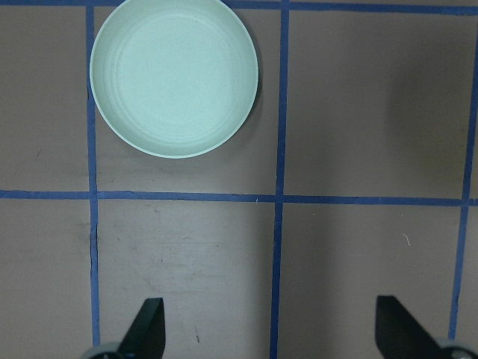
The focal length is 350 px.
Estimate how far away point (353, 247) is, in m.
0.458
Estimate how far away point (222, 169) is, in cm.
44.9
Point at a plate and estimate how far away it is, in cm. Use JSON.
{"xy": [175, 71], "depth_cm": 43.2}
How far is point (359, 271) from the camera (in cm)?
46.1
